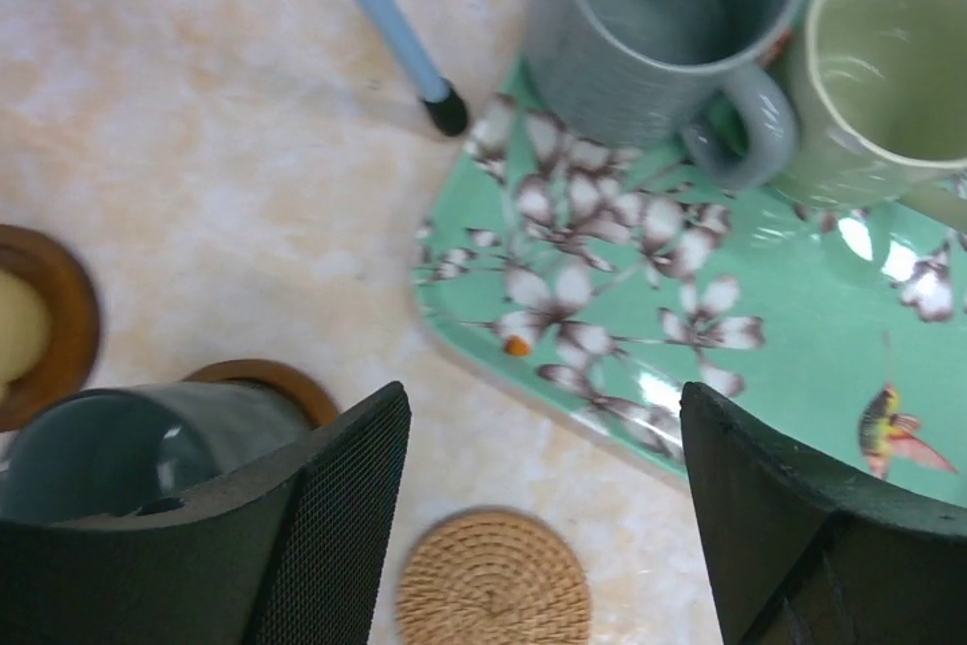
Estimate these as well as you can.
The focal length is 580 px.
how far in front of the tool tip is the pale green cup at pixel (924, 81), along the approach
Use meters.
0.165 meters
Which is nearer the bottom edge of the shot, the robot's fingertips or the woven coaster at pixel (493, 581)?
The woven coaster at pixel (493, 581)
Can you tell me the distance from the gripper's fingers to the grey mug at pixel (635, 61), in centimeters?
12.6 centimeters
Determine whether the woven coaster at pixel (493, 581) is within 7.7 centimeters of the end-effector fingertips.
No
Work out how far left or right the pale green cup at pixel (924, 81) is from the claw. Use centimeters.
Right 16.8 centimeters
